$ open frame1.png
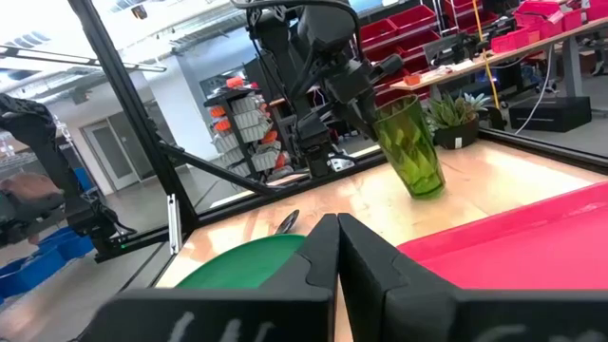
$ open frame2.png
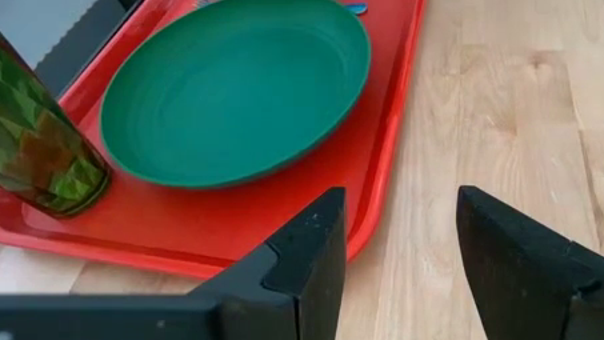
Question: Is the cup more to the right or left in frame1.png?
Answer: right

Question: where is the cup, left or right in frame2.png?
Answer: left

